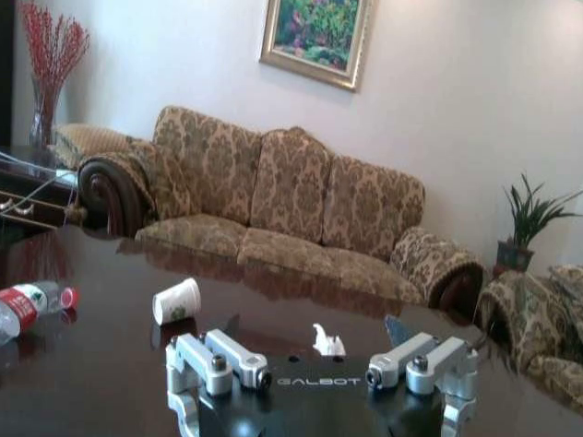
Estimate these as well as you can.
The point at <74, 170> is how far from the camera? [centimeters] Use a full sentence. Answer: From the lens, the point at <74, 170> is about 185.3 centimeters away.
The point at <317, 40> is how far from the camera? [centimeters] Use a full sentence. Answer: From the lens, the point at <317, 40> is about 240.7 centimeters away.
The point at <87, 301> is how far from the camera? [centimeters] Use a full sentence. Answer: From the lens, the point at <87, 301> is about 74.2 centimeters away.
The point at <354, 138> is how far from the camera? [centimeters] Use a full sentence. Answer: From the lens, the point at <354, 138> is about 252.7 centimeters away.
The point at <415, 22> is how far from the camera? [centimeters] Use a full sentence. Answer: From the lens, the point at <415, 22> is about 244.6 centimeters away.
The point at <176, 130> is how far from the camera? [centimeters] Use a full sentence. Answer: From the lens, the point at <176, 130> is about 212.6 centimeters away.
